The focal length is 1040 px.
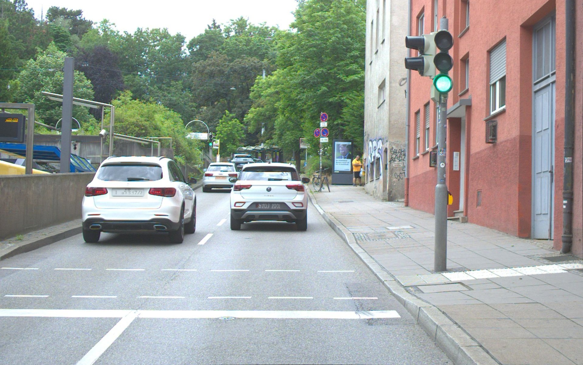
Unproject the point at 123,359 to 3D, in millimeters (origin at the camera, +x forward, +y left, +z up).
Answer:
(8116, 1296, -1398)

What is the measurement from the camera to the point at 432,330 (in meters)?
9.41

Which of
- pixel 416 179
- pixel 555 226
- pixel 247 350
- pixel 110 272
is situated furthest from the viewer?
pixel 416 179

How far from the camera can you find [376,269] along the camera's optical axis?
1497cm

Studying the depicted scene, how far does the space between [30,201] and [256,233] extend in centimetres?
532

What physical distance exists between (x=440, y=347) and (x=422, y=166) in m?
23.1

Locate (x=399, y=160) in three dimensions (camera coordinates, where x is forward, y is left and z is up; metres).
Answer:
(37.63, -3.97, 0.65)

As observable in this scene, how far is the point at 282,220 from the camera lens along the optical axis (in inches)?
921

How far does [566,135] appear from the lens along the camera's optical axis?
50.5 feet

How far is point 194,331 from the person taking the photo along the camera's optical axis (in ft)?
31.3

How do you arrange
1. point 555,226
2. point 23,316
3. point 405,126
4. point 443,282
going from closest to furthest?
point 23,316
point 443,282
point 555,226
point 405,126

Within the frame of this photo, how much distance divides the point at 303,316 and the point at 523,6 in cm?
992

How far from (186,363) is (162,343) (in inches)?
37.3

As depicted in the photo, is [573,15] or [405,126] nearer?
[573,15]

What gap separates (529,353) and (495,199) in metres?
13.1

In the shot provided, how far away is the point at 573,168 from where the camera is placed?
15.0 m

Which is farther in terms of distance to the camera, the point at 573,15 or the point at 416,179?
the point at 416,179

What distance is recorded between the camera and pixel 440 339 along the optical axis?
888cm

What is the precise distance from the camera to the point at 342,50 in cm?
6160

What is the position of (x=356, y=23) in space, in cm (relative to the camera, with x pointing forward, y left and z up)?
(6113, -390, 902)

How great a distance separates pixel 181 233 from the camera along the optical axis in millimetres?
18830

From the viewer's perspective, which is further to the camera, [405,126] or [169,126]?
[169,126]

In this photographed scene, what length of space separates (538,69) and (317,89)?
160 ft
